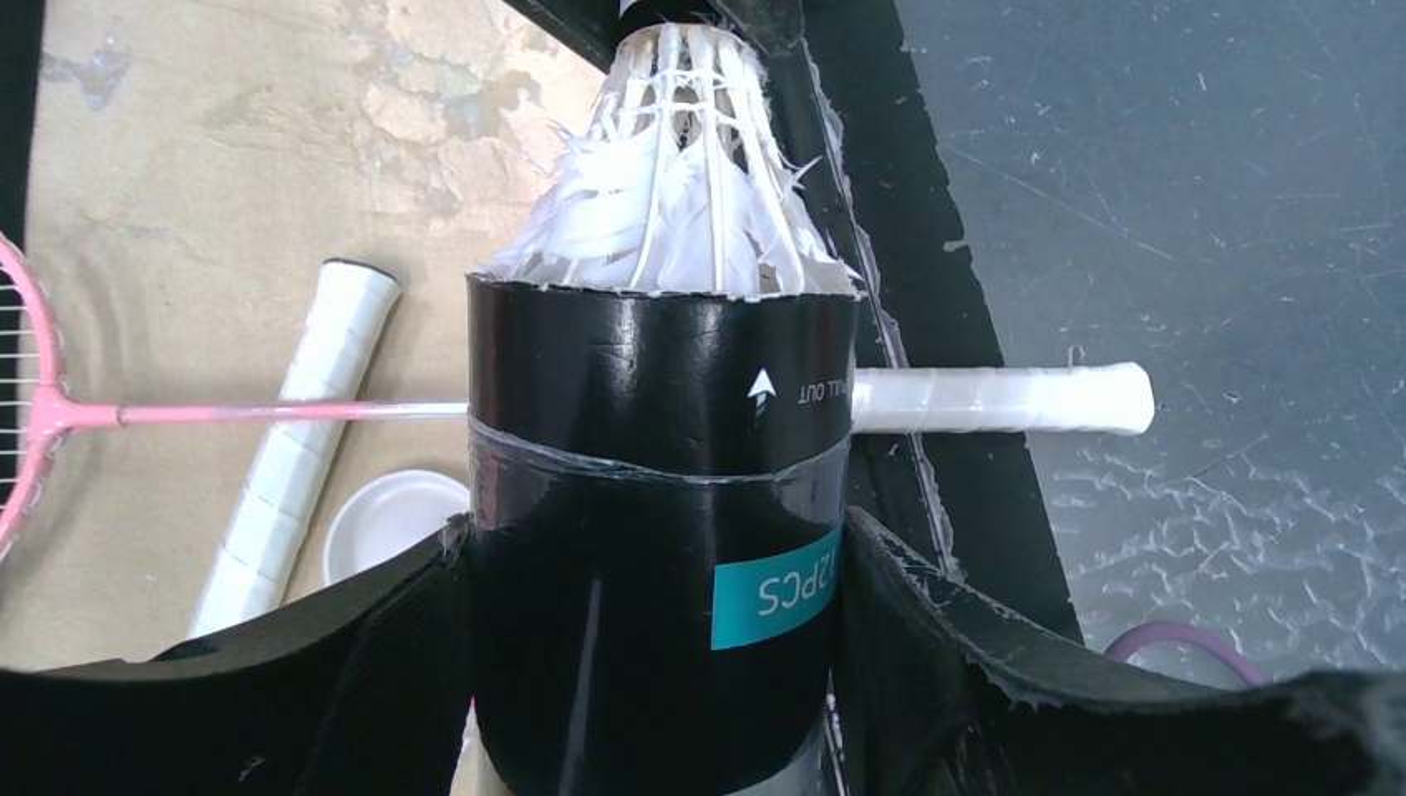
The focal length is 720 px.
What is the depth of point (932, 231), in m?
0.326
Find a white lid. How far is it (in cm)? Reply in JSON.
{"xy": [397, 509], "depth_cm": 28.7}
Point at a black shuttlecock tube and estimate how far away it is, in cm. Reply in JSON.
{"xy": [660, 402], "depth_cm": 9.2}
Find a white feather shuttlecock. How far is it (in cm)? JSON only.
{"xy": [670, 214], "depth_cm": 10.2}
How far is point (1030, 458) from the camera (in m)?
0.306
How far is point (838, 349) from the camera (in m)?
0.104
